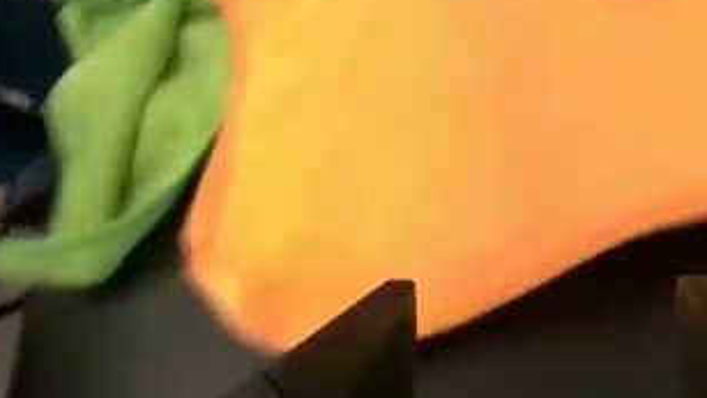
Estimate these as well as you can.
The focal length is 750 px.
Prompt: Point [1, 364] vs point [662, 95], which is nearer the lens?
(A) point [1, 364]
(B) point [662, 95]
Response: (B)

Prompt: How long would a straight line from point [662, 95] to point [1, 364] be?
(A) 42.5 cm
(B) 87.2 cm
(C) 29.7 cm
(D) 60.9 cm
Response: (C)

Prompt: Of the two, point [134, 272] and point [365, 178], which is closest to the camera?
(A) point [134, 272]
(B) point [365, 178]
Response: (B)

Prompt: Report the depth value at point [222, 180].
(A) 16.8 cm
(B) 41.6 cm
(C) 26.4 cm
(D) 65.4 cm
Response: (C)

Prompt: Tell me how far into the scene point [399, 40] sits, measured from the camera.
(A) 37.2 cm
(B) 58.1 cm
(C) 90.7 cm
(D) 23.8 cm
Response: (D)

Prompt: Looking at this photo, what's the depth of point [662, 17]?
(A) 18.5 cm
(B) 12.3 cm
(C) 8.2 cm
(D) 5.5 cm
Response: (A)

